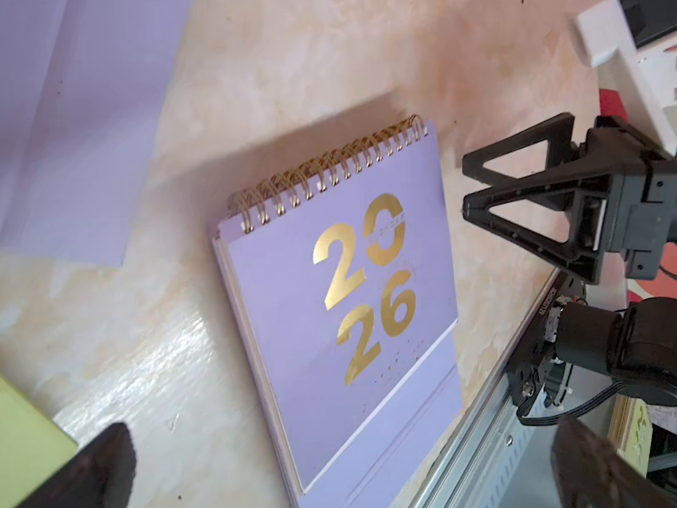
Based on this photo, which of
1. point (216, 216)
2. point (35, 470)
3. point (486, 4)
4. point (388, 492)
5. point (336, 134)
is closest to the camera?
point (35, 470)

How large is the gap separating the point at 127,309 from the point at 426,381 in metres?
0.194

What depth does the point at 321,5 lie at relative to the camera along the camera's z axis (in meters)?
0.207

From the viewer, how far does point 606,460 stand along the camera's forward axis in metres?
0.082

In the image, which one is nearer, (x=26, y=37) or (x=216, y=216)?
(x=26, y=37)

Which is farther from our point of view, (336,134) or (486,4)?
(486,4)

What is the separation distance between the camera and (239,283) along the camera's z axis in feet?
0.549

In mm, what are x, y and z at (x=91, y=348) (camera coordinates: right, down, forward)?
(-93, 32, 160)

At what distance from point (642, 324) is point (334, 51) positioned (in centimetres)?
38.2

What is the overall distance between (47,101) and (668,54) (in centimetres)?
27.3

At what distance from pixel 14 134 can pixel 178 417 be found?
0.407 ft

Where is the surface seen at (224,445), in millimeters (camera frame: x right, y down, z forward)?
(-55, 84, 209)

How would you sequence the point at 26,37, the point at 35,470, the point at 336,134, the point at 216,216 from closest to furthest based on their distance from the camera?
the point at 26,37, the point at 35,470, the point at 216,216, the point at 336,134

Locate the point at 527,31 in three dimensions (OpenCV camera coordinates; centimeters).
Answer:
(17.7, -19.6, 36.8)

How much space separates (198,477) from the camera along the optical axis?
20.2 centimetres

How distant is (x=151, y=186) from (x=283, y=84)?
0.079 m

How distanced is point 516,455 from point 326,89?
1.379 feet

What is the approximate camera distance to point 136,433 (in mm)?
178

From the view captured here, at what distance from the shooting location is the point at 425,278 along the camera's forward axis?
26.0 centimetres

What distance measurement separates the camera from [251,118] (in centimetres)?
19.0

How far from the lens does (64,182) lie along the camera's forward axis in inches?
5.59

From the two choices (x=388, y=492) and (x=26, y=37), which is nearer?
(x=26, y=37)

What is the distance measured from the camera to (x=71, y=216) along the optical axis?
0.145 meters
